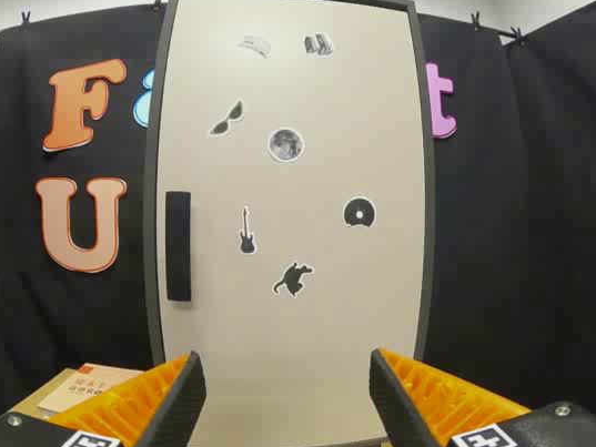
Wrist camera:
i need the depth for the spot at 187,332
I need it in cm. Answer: 42.5 cm
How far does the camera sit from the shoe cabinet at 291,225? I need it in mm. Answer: 440 mm
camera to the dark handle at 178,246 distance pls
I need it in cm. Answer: 40.7 cm
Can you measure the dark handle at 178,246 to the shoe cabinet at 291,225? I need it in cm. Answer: 13.8 cm
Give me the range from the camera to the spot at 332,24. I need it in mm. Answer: 437 mm
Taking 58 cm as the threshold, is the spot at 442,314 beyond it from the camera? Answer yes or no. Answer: Yes
